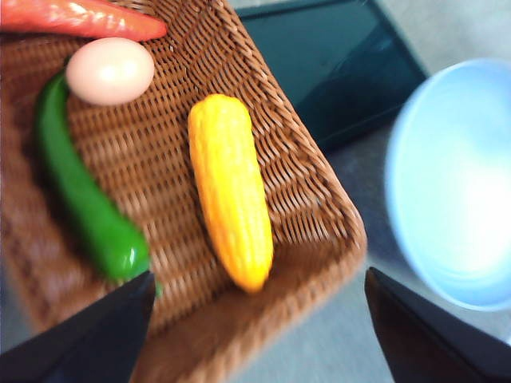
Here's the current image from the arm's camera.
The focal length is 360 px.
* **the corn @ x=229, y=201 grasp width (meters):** 0.044
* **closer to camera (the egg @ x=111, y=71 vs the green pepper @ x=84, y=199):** green pepper
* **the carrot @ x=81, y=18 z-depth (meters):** 0.252
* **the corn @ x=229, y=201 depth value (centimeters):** 23.6
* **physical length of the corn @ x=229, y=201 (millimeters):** 140
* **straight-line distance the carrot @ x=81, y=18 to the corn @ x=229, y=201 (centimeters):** 16.5
